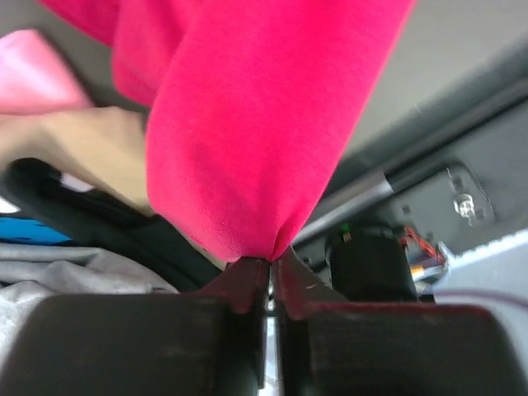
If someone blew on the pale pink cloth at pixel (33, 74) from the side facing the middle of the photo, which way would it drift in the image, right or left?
left
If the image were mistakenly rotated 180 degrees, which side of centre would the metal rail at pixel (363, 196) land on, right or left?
left
